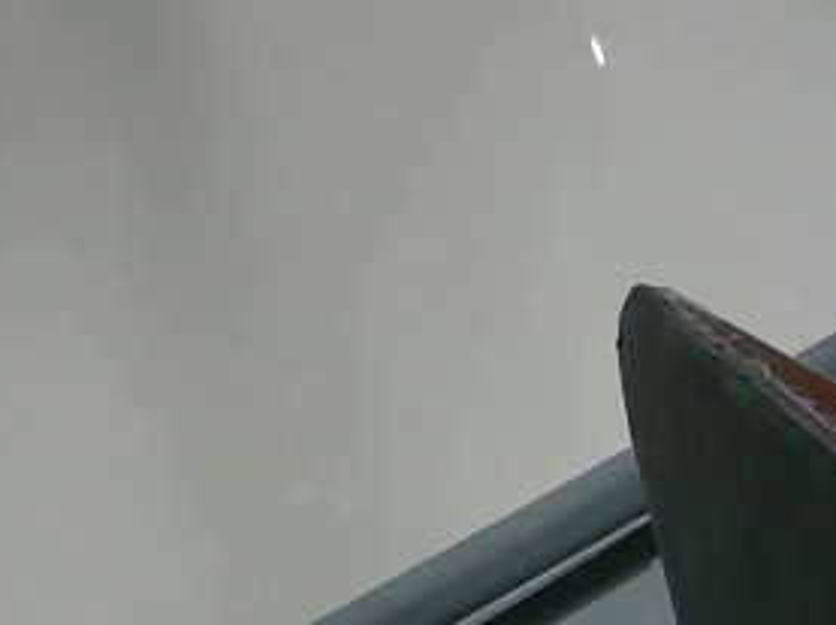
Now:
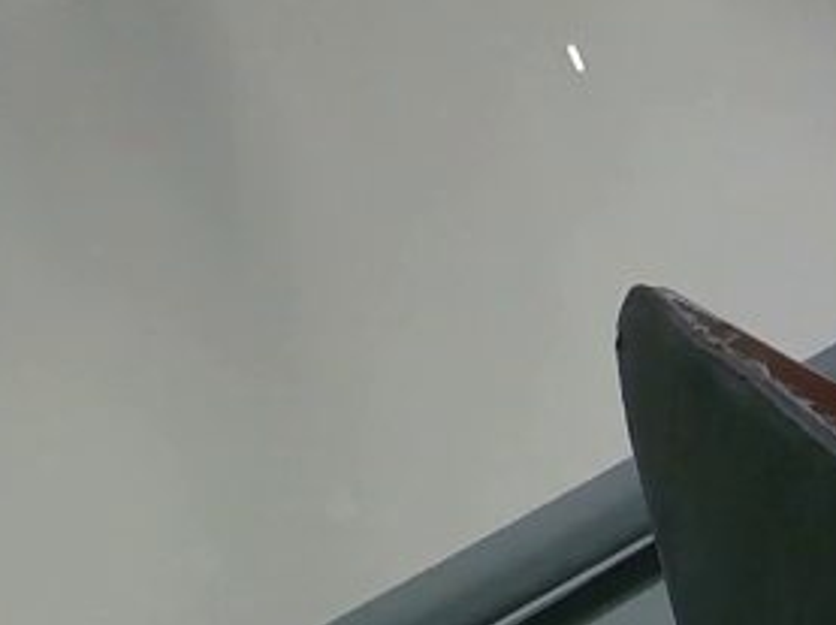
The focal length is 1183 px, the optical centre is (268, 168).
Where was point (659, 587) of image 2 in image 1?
[655, 579]
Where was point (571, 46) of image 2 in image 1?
[594, 40]
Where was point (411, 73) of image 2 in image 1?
[435, 63]
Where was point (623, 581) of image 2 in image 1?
[611, 568]
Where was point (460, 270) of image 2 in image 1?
[473, 262]
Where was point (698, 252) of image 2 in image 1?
[703, 246]
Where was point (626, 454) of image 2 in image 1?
[622, 445]
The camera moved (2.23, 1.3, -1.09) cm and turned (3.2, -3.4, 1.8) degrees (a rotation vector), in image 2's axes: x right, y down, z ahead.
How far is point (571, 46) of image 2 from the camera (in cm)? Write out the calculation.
In image 1: (594, 40)
Lens distortion: small
Without the rotation = (594, 40) rotated by (-3.2, 3.4, -1.8) degrees = (666, 93)
Parallax in x = 666 - 571 = 95 px
Pixels from centre = 666 - 268 = 398 px
Depth = (focal length * move right - pixels from centre * move ahead) / parallax = (1183 * 2.23 - 398 * (-1.09)) / 95 = (2638.09 - (-433.82)) / 95 = 3071.91 / 95 = 32.3 cm
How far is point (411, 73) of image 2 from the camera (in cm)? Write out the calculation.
In image 1: (435, 63)
Lens distortion: small
Without the rotation = (435, 63) rotated by (-3.2, 3.4, -1.8) degrees = (504, 122)
Parallax in x = 504 - 411 = 93 px
Pixels from centre = 504 - 268 = 236 px
Depth = (focal length * move right - pixels from centre * move ahead) / parallax = (1183 * 2.23 - 236 * (-1.09)) / 93 = (2638.09 - (-257.24)) / 93 = 2895.33 / 93 = 31.1 cm
